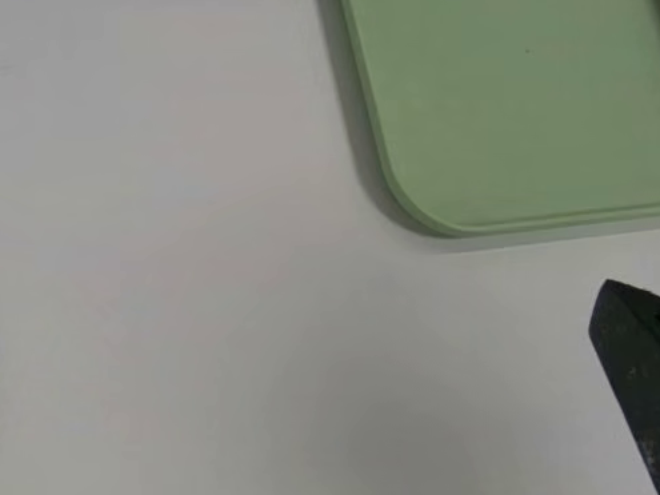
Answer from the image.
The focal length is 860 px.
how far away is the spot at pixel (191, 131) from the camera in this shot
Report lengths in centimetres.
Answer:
~34.4cm
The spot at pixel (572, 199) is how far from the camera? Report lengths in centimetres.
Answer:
~39.2cm
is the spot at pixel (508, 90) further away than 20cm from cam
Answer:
Yes
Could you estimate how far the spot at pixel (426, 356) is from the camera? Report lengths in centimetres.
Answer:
~34.5cm
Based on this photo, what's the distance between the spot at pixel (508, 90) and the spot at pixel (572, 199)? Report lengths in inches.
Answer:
~2.2in
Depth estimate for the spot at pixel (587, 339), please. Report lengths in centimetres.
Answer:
~37.3cm
